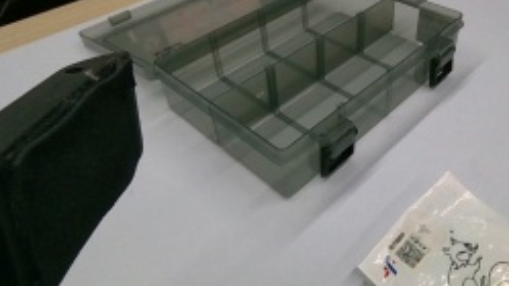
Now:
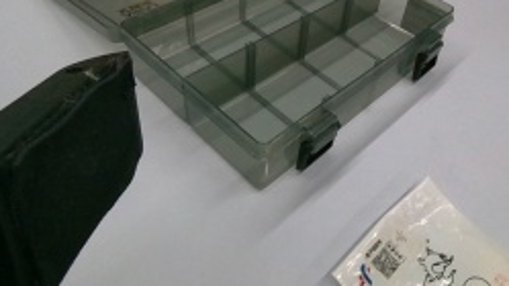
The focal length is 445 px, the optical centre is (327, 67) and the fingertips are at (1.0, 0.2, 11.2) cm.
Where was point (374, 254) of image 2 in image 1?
[397, 246]
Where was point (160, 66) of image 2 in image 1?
[193, 96]
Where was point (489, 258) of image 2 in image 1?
out of view
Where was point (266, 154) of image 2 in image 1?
[287, 159]
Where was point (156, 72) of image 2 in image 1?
[190, 103]
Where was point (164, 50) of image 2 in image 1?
[197, 83]
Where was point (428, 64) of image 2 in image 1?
[443, 69]
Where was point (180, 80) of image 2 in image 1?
[208, 104]
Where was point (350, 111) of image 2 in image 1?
[369, 118]
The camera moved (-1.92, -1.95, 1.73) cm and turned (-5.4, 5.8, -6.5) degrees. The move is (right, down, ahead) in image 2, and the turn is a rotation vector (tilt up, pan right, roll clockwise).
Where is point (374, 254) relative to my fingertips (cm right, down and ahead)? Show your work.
Same point in image 1: (397, 246)
Lens distortion: small
With the camera's turn undone = (397, 246) rotated by (5.4, -5.8, 6.5) degrees = (332, 202)
Disparity in y = 202 - 254 = -52 px
Pixels from centre = 202 - 67 = 135 px
Depth = (focal length * move down - pixels from centre * move ahead) / disparity = (445 * (-1.95) - 135 * 1.73) / (-52) = (-867.75 - 233.55) / (-52) = -1101.3 / (-52) = 21.2 cm
Right of the camera = (x - centre x) * depth / focal length = (374 - 327) * 21.2 / 445 = 2.2 cm
Down from the camera = (y - centre y) * depth / focal length = (254 - 67) * 21.2 / 445 = 8.9 cm
From the fingertips = (right, down, depth) - fingertips = (2.2, 8.9, 21.2) - (1.0, 0.2, 11.2) = (1.2, 8.7, 10.0) cm
Is that point where the fingertips would close? no
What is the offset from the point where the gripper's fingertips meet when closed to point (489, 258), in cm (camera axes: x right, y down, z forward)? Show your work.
Same point in image 1: out of view, so can't triangulate
Depth by eye ~ 22.4 cm
Right of the camera = (x - centre x) * depth / focal length = (489 - 327) * 22.4 / 445 = 8.2 cm
Down from the camera = (y - centre y) * depth / focal length = (258 - 67) * 22.4 / 445 = 9.6 cm
From the fingertips = (right, down, depth) - fingertips = (8.2, 9.6, 22.4) - (1.0, 0.2, 11.2) = (7.2, 9.4, 11.2) cm
Is that point where the fingertips would close? no
